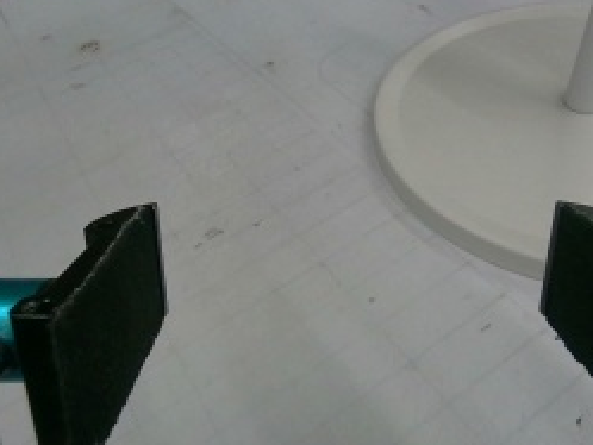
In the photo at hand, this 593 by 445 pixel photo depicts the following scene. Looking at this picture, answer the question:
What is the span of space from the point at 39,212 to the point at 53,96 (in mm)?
116

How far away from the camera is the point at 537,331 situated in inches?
7.48

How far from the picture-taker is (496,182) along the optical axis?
227 millimetres

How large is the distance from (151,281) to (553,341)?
0.15 meters

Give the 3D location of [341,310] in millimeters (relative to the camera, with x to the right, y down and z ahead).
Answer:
(18, 35, 208)

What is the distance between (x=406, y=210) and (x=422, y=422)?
97mm

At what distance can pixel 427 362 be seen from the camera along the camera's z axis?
7.42 inches

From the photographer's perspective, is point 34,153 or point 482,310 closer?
point 482,310

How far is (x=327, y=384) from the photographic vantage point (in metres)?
0.19

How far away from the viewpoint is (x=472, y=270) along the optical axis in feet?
0.69

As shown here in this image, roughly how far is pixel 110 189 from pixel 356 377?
0.17 meters

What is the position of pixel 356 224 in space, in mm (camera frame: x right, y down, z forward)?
(27, 1, 237)

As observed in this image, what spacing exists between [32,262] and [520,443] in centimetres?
22.4

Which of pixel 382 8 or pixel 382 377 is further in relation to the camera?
pixel 382 8

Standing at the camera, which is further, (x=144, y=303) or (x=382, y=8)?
(x=382, y=8)

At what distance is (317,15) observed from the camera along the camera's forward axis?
1.230ft

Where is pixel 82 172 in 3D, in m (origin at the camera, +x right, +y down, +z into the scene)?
(-0.121, -0.028, 0.293)

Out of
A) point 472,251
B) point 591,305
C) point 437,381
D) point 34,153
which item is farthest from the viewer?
point 34,153

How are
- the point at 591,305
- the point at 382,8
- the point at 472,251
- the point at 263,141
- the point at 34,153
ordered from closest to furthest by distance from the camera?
the point at 591,305
the point at 472,251
the point at 263,141
the point at 34,153
the point at 382,8

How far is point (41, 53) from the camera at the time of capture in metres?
0.40

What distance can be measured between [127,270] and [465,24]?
29.3 centimetres

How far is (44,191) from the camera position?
0.29m

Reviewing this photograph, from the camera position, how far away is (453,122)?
258mm
